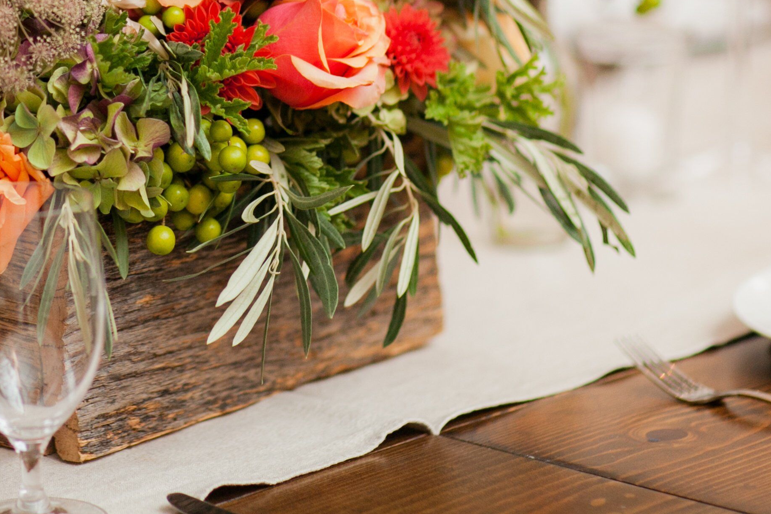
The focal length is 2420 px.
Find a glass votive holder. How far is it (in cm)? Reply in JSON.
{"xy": [630, 101], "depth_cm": 146.1}
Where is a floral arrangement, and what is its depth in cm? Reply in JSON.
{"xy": [172, 24], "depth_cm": 110.9}
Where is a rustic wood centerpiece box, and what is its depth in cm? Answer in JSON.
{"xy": [128, 377], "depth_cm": 113.2}
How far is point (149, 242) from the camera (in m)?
1.10
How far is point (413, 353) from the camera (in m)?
1.24
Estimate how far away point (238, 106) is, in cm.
110.3
